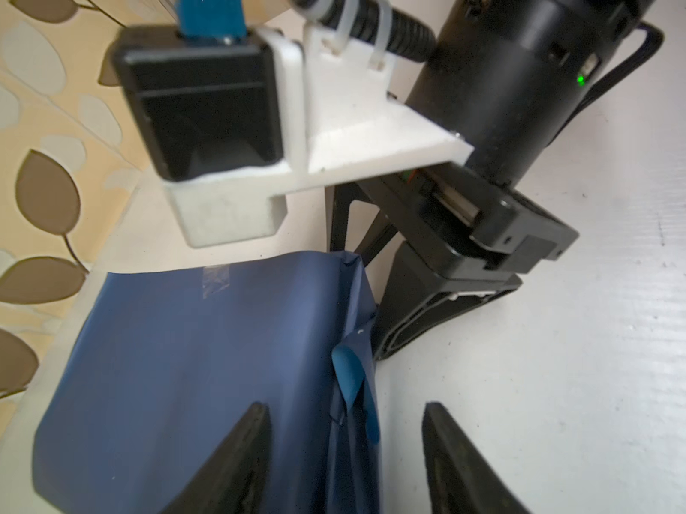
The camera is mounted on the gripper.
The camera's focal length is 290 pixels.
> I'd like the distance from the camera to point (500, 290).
12.2 centimetres
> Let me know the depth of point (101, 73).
49.7 centimetres
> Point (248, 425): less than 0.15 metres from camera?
yep
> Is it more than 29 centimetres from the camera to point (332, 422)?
nope
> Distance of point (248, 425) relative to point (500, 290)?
10.8 centimetres
